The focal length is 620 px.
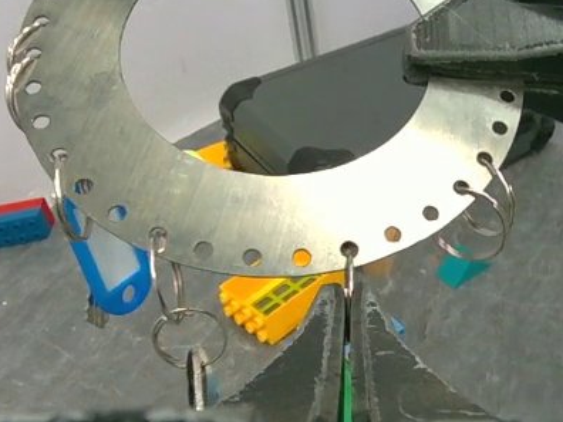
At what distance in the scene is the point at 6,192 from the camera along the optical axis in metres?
0.765

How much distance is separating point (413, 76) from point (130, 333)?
45.1 centimetres

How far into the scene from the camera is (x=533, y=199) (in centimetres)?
62.0

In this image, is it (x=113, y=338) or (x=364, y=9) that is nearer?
(x=113, y=338)

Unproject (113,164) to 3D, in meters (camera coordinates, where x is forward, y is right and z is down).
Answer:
(0.156, -0.040, -0.011)

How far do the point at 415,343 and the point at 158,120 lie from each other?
1.730 feet

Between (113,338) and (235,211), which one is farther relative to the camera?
(113,338)

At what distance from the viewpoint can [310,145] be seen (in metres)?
0.580

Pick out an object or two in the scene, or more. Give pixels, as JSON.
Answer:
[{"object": "thin silver wire keyring", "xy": [349, 264]}]

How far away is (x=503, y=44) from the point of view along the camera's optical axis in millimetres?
165

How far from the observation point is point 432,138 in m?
0.158

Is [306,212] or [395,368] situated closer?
[395,368]

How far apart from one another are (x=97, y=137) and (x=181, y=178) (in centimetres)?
2.4

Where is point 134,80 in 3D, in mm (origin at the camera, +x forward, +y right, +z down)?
(832, -188, -170)

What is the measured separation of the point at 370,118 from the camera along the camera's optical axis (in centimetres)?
60.6

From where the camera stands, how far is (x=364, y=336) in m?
0.107

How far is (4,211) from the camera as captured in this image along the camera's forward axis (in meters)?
0.720

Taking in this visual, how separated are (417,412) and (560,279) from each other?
501 millimetres
